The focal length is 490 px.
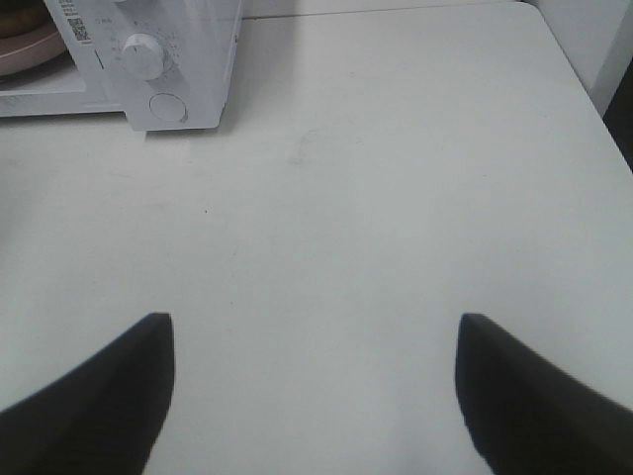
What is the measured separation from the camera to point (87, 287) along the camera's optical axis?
418 mm

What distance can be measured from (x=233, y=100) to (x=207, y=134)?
0.061m

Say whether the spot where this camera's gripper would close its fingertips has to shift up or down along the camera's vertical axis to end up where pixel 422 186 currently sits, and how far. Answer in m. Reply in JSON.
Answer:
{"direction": "up", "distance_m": 0.061}

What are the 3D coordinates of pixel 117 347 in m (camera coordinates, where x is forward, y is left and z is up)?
(0.096, 0.039, -0.025)

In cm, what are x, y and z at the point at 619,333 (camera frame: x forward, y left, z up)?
(36.1, -21.9, -8.4)

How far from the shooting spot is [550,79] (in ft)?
1.830

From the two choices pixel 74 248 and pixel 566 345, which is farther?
pixel 74 248

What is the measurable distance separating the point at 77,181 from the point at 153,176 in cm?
7.7

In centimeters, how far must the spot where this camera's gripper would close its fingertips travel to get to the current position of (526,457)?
5.0

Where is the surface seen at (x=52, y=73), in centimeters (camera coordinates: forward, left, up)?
(54.8, 29.0, 15.9)

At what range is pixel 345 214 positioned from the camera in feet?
1.480

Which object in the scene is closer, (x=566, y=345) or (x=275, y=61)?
(x=566, y=345)

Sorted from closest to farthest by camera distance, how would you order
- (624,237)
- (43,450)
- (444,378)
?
1. (43,450)
2. (444,378)
3. (624,237)

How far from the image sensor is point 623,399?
331mm

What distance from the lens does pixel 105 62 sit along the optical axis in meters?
0.459

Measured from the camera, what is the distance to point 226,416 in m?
0.342

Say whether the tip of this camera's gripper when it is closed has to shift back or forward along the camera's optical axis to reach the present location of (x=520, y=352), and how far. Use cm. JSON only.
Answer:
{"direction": "back", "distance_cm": 2.2}

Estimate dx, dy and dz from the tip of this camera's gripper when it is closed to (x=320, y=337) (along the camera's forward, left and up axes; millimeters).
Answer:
(254, -3, -60)

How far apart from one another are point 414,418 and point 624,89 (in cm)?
42.5

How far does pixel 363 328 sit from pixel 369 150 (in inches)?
7.85

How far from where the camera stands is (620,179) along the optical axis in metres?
0.457

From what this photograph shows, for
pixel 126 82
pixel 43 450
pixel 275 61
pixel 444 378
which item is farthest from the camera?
pixel 275 61

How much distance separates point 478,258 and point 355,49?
335 mm

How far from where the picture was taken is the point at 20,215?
478 millimetres

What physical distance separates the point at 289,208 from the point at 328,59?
0.802 feet

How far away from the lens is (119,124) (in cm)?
55.7

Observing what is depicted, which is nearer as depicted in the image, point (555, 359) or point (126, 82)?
point (555, 359)
